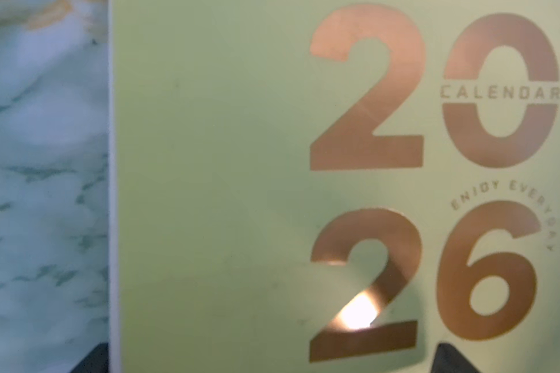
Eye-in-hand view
Is the separation between the yellow-green calendar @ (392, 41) and the tool tip below 4 cm? (yes/no)

no

